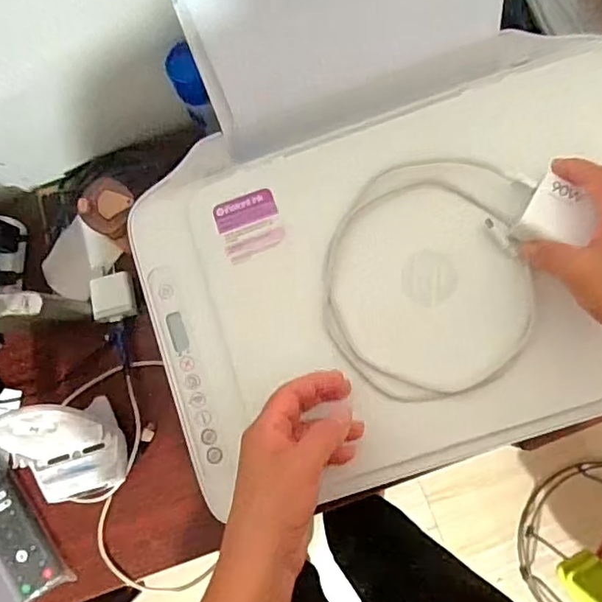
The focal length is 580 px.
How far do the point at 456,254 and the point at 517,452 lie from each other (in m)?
0.966

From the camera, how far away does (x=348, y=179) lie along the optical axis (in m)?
0.472

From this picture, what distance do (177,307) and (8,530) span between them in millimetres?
322

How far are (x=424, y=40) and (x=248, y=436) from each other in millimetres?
324

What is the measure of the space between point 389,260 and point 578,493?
1035 millimetres

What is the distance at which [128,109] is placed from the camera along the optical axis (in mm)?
588

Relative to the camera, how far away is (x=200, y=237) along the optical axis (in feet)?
1.505

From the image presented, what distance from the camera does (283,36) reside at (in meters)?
0.431

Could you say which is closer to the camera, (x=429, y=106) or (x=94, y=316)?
(x=429, y=106)

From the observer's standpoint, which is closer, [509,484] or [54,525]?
[54,525]

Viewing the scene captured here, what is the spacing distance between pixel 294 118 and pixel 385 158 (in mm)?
81

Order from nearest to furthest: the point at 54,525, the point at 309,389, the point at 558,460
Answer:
1. the point at 309,389
2. the point at 54,525
3. the point at 558,460

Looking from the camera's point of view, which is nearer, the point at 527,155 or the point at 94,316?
the point at 527,155

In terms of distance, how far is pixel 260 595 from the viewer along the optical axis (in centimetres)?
31.0

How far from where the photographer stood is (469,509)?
1.258 meters

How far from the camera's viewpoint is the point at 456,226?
44.3 cm

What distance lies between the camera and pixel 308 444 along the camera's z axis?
0.345m

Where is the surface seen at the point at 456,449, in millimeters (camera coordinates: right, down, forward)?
(115, 111, 435)

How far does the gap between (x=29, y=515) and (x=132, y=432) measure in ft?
0.437

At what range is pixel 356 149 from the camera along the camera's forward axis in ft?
1.559

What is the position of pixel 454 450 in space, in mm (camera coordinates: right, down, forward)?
(114, 111, 435)

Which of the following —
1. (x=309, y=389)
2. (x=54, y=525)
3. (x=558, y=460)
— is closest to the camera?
(x=309, y=389)

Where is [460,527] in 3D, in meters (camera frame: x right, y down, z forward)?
(0.340, 0.484, 1.250)
